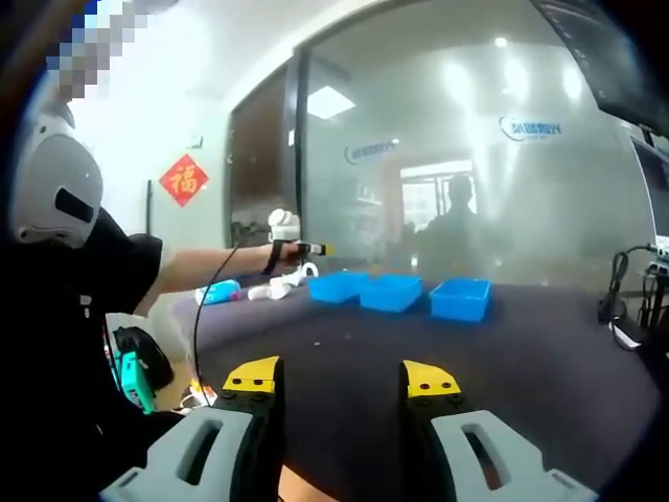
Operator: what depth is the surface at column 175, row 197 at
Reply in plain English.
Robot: The surface at column 175, row 197 is at a depth of 131.5cm.
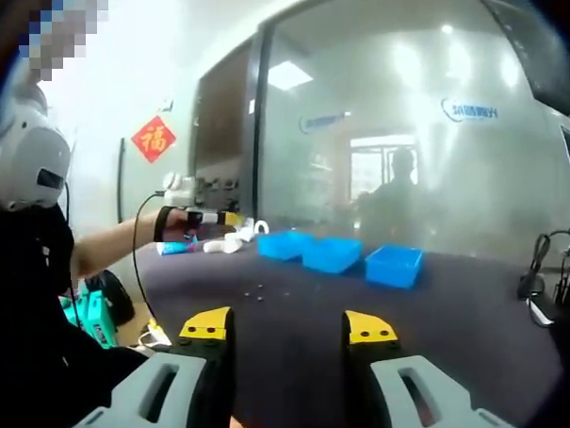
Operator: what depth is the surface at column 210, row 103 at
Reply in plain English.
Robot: The surface at column 210, row 103 is at a depth of 154.7cm.
